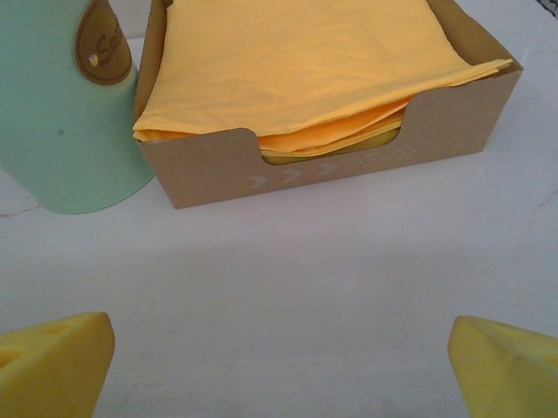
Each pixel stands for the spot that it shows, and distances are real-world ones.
The distance of the point at x=361, y=203 from the point at x=539, y=185 is about 10.5 cm.
The camera's distance to the point at x=349, y=316 comes out to 16.7 cm.
The point at x=83, y=169 lies at a distance from the point at x=93, y=117 of about 3.4 cm.
Of the two, the point at x=539, y=185 and the point at x=300, y=322, the one nearest the camera is the point at x=300, y=322.
The point at x=236, y=306 lies at roughly 17.7 cm from the camera.
From the look of it, the point at x=93, y=117 is 18.7 cm from the camera.
The camera's distance to the point at x=361, y=203 comes out to 20.7 cm.
